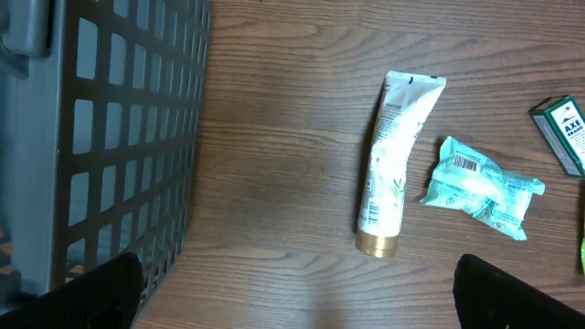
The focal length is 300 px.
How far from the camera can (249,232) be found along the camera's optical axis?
0.390 metres

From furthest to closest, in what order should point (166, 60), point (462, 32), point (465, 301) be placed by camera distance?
point (462, 32)
point (166, 60)
point (465, 301)

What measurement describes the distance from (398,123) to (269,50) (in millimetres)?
174

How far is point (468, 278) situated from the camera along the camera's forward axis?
82mm

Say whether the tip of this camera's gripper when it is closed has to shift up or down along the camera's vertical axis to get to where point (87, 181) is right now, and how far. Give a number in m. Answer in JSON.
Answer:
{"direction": "up", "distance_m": 0.025}

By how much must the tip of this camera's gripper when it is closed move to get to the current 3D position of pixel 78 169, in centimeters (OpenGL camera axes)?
(-10.2, 3.2, -4.6)

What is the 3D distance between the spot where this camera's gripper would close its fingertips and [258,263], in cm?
31.9

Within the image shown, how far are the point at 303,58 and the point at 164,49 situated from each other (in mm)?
175

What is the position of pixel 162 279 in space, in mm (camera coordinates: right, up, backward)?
(-131, -114, -295)

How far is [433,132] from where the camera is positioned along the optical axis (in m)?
0.359

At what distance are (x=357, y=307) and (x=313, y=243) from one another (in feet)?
0.355

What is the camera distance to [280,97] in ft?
1.191

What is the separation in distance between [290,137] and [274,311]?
23.7 cm

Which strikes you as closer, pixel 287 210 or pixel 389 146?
pixel 389 146

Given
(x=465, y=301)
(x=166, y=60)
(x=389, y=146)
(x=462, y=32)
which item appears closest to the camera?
(x=465, y=301)

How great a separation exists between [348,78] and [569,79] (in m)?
0.254

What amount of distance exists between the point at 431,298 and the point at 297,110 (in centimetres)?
30.2

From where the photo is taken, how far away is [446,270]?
0.382 meters

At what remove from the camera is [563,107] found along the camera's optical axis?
0.318 m

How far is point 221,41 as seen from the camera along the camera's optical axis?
0.358 m

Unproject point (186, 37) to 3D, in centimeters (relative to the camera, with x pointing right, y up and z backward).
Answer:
(-9.7, 11.5, -26.6)

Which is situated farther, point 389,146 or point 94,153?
point 389,146

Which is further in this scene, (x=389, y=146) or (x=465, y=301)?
(x=389, y=146)

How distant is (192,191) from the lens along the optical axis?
386 millimetres

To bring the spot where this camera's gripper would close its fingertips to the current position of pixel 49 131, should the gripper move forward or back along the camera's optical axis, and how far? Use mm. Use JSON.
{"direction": "forward", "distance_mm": 27}

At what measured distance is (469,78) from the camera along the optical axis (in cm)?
34.7

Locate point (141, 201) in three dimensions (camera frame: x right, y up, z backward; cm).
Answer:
(-11.4, -2.7, -22.1)
